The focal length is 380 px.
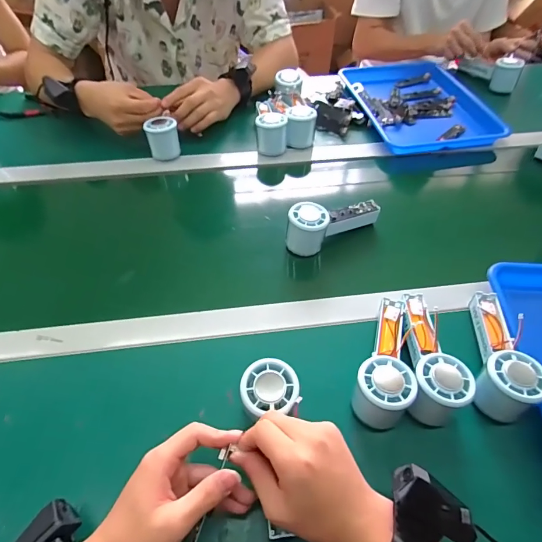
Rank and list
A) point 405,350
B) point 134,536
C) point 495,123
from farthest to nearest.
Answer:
point 495,123, point 405,350, point 134,536

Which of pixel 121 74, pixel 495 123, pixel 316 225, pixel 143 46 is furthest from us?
pixel 121 74

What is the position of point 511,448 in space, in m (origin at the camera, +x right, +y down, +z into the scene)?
(0.250, 0.184, 0.392)

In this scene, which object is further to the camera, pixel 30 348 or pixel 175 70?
pixel 175 70

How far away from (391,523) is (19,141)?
956mm

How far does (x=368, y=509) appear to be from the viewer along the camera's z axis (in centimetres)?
30.1

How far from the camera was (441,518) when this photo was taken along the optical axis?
29.5 cm

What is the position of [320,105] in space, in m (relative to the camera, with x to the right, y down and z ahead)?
(0.101, -0.340, 0.777)

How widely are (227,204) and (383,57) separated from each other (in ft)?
2.02

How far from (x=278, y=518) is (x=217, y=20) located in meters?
0.99

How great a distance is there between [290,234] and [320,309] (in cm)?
12.8

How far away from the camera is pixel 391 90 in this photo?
0.85 metres

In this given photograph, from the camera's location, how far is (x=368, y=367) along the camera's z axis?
0.39 m

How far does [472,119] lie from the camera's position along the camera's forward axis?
773 millimetres

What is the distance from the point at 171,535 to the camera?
28.9 cm

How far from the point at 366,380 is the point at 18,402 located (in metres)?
0.38

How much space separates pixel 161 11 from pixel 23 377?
2.583ft

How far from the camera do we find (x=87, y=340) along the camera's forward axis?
18.29 inches

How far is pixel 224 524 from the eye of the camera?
35.7cm

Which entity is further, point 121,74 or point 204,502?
point 121,74

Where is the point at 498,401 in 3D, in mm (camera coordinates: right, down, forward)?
(236, 135, 392)

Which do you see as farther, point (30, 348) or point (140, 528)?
point (30, 348)

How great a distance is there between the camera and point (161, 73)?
0.94 meters
